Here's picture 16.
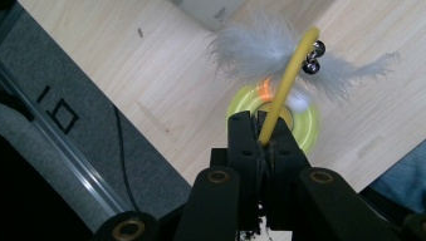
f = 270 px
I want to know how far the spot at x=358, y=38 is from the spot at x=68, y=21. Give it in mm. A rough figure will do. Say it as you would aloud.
four hundred thirty-two millimetres
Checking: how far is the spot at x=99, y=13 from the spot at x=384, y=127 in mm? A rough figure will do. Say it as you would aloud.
four hundred thirty-nine millimetres
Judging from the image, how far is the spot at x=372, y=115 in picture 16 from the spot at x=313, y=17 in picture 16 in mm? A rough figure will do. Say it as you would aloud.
one hundred forty-seven millimetres
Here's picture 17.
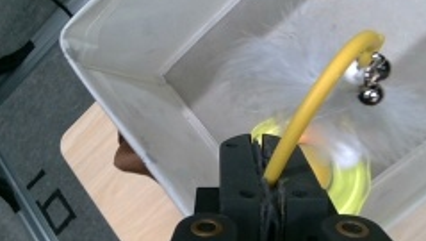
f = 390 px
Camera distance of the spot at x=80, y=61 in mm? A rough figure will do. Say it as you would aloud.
three hundred forty-one millimetres
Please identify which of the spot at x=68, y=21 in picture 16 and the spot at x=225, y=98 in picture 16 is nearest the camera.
the spot at x=225, y=98 in picture 16
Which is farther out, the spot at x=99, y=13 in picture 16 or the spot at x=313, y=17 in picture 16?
the spot at x=99, y=13 in picture 16
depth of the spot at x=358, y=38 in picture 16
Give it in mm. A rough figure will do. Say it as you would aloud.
three hundred thirty-three millimetres
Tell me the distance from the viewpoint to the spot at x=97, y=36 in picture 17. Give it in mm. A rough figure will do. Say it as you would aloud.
three hundred fifty-nine millimetres
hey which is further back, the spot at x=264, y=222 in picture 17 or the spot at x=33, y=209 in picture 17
the spot at x=33, y=209 in picture 17
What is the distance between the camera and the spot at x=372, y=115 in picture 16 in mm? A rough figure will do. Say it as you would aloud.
three hundred thirty-nine millimetres
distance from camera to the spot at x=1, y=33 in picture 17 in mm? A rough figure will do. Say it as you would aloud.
one thousand four hundred thirty-four millimetres
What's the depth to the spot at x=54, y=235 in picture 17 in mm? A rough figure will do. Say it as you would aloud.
one thousand three hundred eight millimetres
